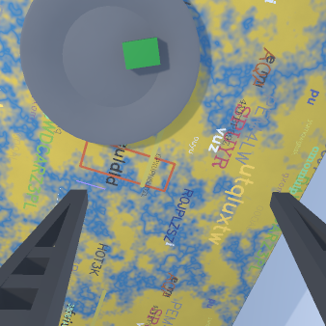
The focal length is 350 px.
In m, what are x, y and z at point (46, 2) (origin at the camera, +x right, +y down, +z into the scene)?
(-0.118, -0.162, 0.337)

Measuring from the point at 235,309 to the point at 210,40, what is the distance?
1.241ft

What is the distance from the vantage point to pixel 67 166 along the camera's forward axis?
0.422 meters

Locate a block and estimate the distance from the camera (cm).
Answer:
(141, 53), 35.4 cm

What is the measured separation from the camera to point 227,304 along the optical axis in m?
0.513

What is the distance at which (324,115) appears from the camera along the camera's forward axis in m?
0.412

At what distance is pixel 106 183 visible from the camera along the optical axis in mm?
433

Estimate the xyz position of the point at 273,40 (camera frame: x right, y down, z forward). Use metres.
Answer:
(0.120, -0.134, 0.378)

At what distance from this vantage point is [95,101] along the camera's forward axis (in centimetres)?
39.0

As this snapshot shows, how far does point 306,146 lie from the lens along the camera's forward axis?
426 mm

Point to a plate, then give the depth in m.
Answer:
(92, 56), 0.371 m

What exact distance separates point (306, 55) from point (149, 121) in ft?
0.613

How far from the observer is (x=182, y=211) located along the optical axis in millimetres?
453

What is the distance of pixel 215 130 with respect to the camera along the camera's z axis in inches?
16.28
